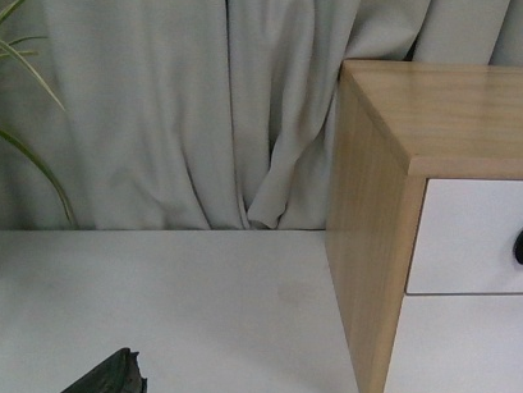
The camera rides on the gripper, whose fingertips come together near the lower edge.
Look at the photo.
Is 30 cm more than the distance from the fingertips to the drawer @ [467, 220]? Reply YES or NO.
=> YES.
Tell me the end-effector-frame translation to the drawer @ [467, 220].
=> 8.8 cm right, 5.1 cm down, 19.1 cm forward.
